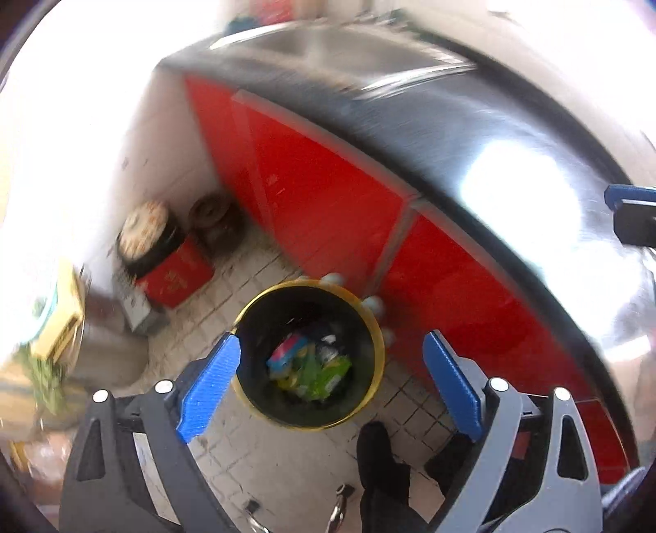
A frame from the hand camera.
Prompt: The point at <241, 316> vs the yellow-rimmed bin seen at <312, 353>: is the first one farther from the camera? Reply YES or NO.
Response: NO

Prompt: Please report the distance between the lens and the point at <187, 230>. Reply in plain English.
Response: Maybe 0.820 meters.

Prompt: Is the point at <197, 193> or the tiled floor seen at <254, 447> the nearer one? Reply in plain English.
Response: The closer one is the tiled floor seen at <254, 447>.

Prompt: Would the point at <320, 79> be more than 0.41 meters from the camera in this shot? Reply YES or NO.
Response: NO

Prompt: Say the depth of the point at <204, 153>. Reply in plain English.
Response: Roughly 0.803 meters.

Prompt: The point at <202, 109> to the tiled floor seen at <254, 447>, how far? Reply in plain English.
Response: It comes to 1.080 meters.

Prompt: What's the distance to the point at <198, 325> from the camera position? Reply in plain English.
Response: The depth is 0.866 meters.

